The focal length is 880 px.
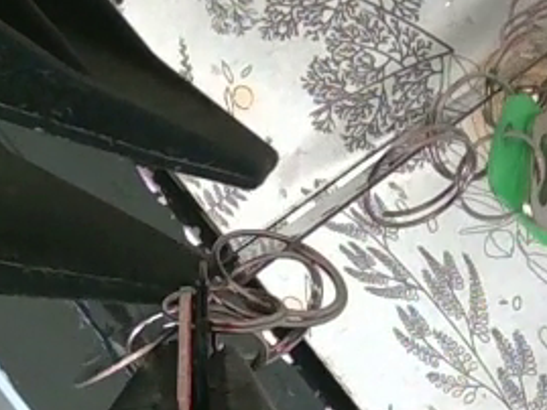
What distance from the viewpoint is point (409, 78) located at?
263mm

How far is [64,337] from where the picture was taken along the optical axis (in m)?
0.34

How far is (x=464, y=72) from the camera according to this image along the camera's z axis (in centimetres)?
25.7

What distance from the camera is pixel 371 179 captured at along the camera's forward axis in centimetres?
27.5

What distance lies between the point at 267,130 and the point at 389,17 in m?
0.05

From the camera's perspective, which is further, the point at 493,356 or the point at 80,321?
the point at 80,321

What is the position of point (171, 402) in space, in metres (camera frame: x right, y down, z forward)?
(-0.013, 0.025, 0.110)

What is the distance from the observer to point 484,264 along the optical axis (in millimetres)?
270

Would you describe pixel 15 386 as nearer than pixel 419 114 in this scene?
No

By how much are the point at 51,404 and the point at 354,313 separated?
0.469ft

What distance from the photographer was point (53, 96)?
12.0cm

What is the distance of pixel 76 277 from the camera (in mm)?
138

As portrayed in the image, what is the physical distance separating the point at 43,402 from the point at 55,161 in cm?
10.7

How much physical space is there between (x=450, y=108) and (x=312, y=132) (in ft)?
0.14

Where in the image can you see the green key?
[533,163]

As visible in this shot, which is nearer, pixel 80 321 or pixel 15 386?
pixel 80 321

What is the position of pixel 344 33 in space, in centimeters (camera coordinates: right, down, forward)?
(2.0, -5.1, 26.7)

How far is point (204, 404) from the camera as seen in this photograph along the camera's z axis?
0.11m
